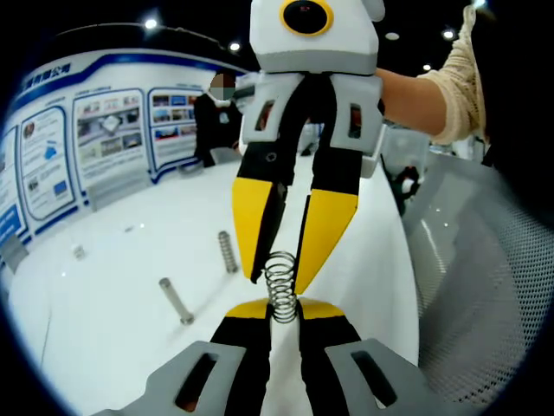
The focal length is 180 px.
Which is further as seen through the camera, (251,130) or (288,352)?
(288,352)

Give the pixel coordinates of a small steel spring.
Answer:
(280, 287)

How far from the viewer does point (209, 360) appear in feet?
0.161

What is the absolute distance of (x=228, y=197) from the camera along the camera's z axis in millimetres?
534

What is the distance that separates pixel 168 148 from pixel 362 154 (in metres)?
2.508

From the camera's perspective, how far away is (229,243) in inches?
8.36

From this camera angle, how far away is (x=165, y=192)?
692mm

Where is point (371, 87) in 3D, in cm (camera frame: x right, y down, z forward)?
(5.4, -7.4, 8.0)

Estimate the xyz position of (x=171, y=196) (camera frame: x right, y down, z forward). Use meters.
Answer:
(-0.422, -0.065, 0.626)

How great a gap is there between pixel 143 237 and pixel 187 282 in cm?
22.3

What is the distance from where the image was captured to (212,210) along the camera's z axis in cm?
44.2

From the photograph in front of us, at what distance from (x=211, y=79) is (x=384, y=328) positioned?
3.311 meters

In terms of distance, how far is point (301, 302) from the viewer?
0.097 m

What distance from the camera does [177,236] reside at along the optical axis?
1.069ft

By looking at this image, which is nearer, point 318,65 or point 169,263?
point 318,65

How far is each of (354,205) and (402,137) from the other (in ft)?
4.776

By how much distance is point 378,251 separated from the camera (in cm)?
23.8
